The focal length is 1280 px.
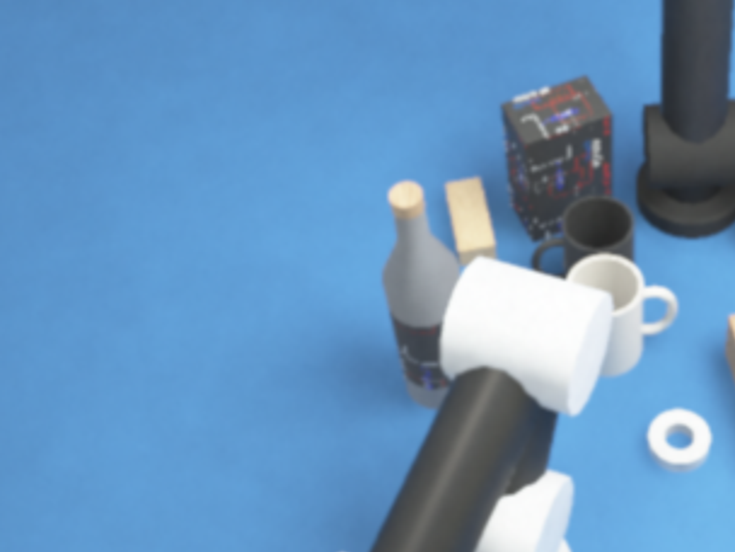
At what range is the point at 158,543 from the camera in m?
1.317

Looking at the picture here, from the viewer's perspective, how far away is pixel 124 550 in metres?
1.318

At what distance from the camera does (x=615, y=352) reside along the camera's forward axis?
1.315 m

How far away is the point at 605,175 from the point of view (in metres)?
1.426

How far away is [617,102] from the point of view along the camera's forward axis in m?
1.595
